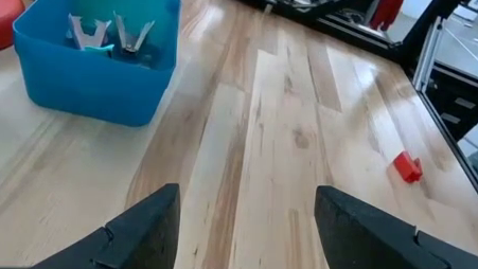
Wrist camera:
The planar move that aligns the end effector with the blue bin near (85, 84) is 119 millimetres left and 9 millimetres up.
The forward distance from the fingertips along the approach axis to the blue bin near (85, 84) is 182 millimetres.
